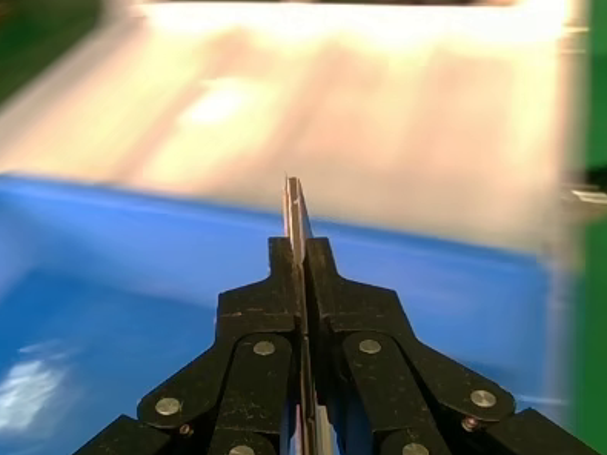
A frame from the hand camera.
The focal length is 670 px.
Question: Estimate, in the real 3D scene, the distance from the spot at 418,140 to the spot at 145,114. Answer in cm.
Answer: 24.4 centimetres

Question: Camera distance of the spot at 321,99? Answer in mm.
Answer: 591 millimetres

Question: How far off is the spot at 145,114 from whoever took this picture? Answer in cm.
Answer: 59.6 centimetres

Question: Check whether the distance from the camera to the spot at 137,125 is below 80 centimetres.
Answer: yes

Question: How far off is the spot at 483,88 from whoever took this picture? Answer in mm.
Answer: 580 millimetres

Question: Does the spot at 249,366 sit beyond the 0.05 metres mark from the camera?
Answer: yes

